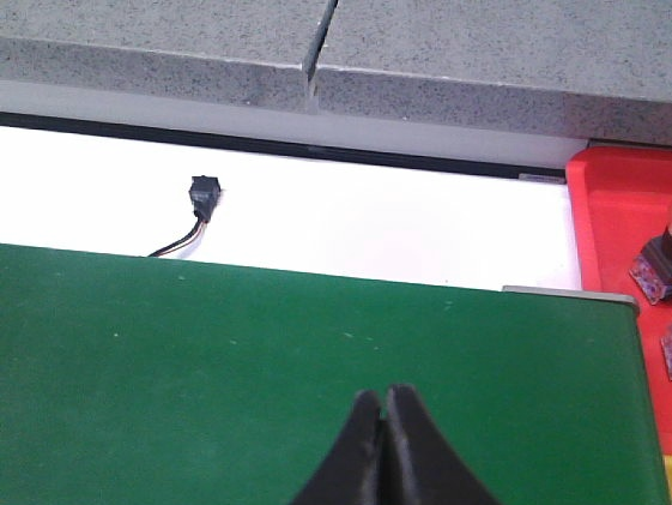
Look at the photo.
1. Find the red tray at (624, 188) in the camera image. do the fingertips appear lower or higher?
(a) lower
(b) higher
a
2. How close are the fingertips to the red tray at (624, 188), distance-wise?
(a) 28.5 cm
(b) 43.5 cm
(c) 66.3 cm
b
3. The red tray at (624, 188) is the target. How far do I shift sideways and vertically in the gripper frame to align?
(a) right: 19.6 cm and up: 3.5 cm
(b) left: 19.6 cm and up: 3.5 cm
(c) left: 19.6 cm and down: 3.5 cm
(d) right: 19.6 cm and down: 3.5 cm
d
